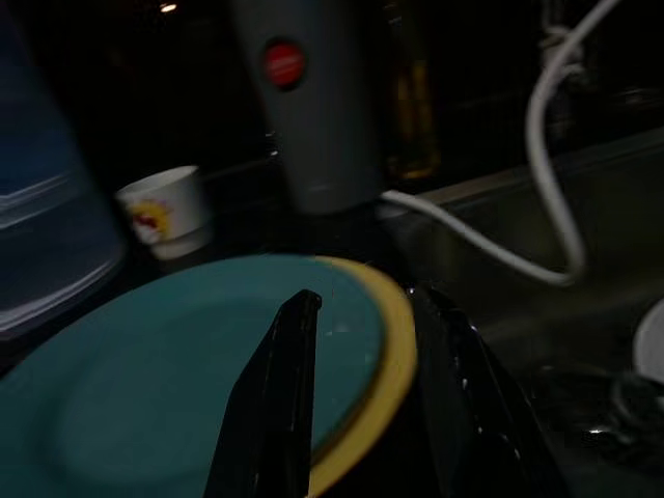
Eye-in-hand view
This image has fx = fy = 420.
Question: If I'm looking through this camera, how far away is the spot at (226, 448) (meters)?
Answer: 0.065 metres

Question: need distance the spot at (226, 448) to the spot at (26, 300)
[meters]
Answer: 0.417 metres

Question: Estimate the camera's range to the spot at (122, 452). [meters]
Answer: 0.193 metres

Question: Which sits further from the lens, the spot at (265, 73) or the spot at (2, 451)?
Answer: the spot at (265, 73)

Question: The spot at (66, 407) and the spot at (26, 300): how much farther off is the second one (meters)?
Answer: 0.155 metres

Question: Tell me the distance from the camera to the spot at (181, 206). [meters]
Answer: 0.426 metres

